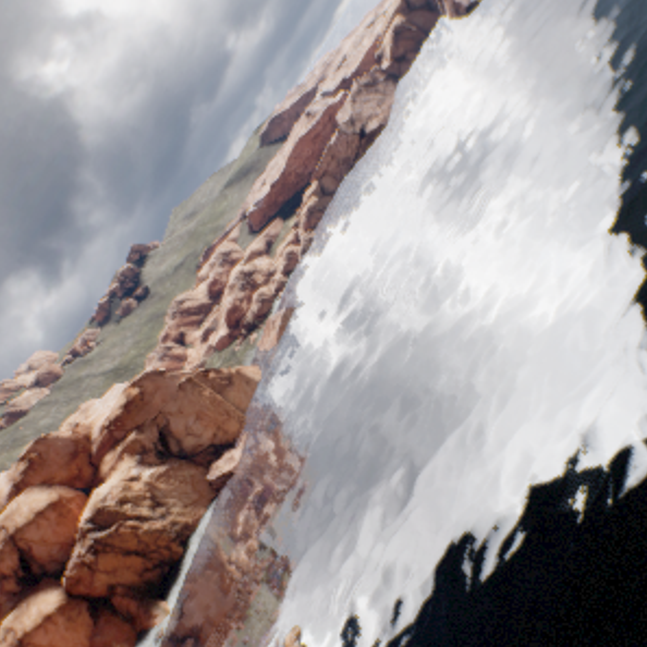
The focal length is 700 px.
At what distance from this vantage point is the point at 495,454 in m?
50.1

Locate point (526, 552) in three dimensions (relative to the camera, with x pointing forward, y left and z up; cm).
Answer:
(4161, -1240, -1415)

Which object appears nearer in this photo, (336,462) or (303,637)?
(303,637)

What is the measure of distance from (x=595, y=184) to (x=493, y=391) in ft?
65.6

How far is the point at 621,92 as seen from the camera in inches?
2584

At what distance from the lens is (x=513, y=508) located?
44946 mm

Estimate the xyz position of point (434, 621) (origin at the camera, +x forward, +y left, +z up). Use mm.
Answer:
(45152, -7477, -20172)

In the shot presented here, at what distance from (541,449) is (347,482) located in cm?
2728

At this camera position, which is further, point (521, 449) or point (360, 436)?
point (360, 436)

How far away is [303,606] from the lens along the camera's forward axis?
62219 mm

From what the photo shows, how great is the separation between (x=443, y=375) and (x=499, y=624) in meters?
27.5

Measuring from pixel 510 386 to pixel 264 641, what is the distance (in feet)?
114

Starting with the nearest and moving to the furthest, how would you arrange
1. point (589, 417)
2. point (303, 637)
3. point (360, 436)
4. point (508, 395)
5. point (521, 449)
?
point (589, 417) → point (521, 449) → point (508, 395) → point (303, 637) → point (360, 436)

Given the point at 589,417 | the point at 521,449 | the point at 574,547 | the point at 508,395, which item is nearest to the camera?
the point at 574,547

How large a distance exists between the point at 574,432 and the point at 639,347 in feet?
21.6

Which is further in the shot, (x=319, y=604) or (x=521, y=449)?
(x=319, y=604)

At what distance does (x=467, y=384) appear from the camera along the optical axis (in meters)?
59.6

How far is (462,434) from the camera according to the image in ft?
182

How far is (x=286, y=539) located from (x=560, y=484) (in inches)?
1559

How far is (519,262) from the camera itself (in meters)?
64.1

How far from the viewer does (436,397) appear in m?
63.0

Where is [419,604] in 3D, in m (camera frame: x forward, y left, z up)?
(47.64, -6.80, -20.01)

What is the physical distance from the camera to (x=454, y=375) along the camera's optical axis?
62.5 m
